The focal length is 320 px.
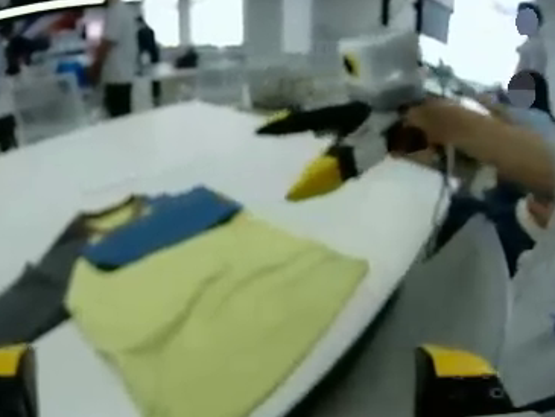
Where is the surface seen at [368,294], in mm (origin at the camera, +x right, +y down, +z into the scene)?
(130, 118, 431)

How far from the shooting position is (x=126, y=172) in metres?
0.720

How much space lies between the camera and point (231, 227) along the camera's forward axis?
21.42 inches

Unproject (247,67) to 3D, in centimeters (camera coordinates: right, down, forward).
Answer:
(-23.7, -125.7, 269.8)

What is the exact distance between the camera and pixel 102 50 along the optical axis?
1.774 m

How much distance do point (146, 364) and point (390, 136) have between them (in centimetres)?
32.8

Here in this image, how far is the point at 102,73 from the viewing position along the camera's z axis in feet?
6.121

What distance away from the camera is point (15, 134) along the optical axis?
150.8 cm

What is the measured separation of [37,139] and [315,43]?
468.8 centimetres

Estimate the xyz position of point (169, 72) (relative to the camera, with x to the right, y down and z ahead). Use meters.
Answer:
(-0.951, -1.265, 2.672)

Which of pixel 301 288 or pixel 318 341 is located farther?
pixel 301 288

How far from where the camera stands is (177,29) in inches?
218.00

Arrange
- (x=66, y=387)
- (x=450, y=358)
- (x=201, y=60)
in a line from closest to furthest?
1. (x=450, y=358)
2. (x=66, y=387)
3. (x=201, y=60)

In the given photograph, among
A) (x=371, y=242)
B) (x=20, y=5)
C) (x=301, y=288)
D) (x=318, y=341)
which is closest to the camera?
(x=318, y=341)

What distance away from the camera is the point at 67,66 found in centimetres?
197.6

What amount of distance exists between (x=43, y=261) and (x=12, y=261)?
7.2cm

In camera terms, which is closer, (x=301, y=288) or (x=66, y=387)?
(x=66, y=387)

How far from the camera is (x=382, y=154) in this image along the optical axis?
27.0cm

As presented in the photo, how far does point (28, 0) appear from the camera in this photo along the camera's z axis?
11.800ft

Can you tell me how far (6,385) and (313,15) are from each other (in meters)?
5.815

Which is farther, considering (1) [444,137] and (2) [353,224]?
(2) [353,224]

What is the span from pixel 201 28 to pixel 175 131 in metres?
5.522

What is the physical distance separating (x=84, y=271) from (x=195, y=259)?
17.0 centimetres
